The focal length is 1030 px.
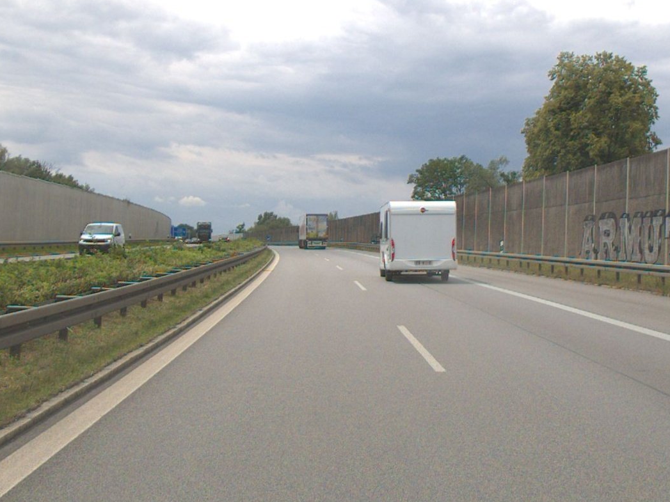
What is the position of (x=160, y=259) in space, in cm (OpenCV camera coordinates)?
(-416, 19, 2472)

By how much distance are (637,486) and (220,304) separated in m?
18.0

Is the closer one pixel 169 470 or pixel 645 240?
pixel 169 470

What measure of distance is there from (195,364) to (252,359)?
0.82 m

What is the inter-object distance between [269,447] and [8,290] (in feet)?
16.9

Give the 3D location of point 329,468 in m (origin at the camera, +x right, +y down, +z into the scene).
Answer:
(-0.04, 1.37, 6.86)

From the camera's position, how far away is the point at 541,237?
49.9m

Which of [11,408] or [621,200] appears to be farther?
[621,200]

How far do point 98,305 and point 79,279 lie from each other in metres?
2.73

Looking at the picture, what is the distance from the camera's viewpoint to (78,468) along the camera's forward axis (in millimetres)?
6902

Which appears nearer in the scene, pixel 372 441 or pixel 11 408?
pixel 372 441

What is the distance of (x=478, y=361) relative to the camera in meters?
12.7

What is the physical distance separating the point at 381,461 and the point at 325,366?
528 centimetres

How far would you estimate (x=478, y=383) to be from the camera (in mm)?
10834

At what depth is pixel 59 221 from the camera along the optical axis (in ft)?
246

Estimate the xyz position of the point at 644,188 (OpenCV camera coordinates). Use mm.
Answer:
(10809, -2058, 35782)

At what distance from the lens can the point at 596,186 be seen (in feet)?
136

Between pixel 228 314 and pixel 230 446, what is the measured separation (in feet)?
42.1

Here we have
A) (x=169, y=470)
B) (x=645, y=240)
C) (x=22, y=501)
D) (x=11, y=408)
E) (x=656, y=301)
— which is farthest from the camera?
(x=645, y=240)

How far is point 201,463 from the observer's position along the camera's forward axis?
7114mm

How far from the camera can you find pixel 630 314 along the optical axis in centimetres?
1966

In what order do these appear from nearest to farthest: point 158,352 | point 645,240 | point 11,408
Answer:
point 11,408
point 158,352
point 645,240

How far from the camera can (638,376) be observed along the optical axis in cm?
1119
